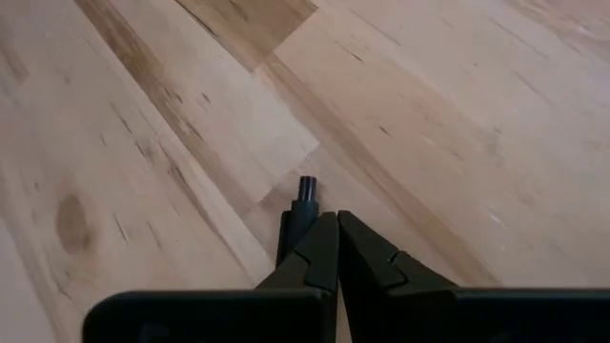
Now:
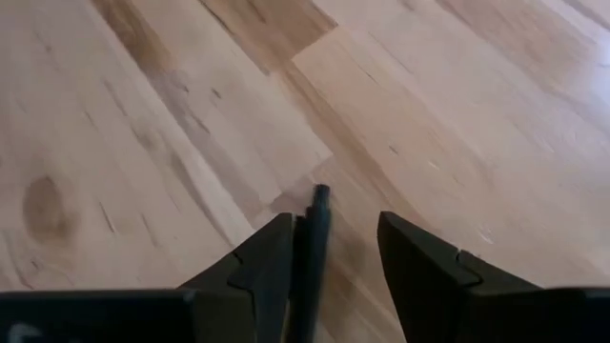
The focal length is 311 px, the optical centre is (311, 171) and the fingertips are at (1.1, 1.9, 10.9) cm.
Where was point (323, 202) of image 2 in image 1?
[307, 194]
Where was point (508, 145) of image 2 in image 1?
[514, 107]
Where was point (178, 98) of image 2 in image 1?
[173, 108]
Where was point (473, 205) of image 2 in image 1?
[476, 181]
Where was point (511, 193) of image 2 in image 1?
[520, 162]
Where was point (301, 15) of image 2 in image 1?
[281, 5]
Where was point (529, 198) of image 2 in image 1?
[542, 165]
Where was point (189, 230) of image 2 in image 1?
[189, 233]
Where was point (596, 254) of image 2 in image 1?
out of view
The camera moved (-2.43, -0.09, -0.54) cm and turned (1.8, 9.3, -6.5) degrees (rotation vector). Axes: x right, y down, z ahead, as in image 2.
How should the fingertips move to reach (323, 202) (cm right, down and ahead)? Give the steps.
Match in image 1: (307, 194)
Lens distortion: small
Without the rotation = (307, 194) rotated by (-1.8, -9.3, 6.5) degrees = (253, 201)
Shift in x = 253 - 323 = -70 px
Pixels from centre = 253 - 311 = -58 px
Depth = (focal length · move right - pixels from centre · move ahead) / shift = (311 · (-2.43) - (-58) · (-0.54)) / (-70) = (-755.73 - 31.32) / (-70) = -787.05 / (-70) = 11.2 cm
Right of the camera = (x - centre x) · depth / focal length = (323 - 311) · 11.2 / 311 = 0.4 cm
Down from the camera = (y - centre y) · depth / focal length = (202 - 171) · 11.2 / 311 = 1.1 cm
From the fingertips = (right, down, depth) - fingertips = (0.4, 1.1, 11.2) - (1.1, 1.9, 10.9) = (-0.7, -0.8, 0.3) cm
Between the fingers? maybe
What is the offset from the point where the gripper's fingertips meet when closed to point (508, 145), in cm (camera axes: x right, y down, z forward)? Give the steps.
Match in image 1: (514, 107)
Lens distortion: small
Without the rotation = (514, 107) rotated by (-1.8, -9.3, 6.5) degrees = (452, 141)
Shift in x = 452 - 508 = -56 px
Pixels from centre = 452 - 311 = 141 px
Depth = (focal length · move right - pixels from centre · move ahead) / shift = (311 · (-2.43) - 141 · (-0.54)) / (-56) = (-755.73 - (-76.14)) / (-56) = -679.59 / (-56) = 12.1 cm
Right of the camera = (x - centre x) · depth / focal length = (508 - 311) · 12.1 / 311 = 7.7 cm
Down from the camera = (y - centre y) · depth / focal length = (145 - 171) · 12.1 / 311 = -1.0 cm
From the fingertips = (right, down, depth) - fingertips = (7.7, -1.0, 12.1) - (1.1, 1.9, 10.9) = (6.6, -2.9, 1.2) cm
Between the fingers? no
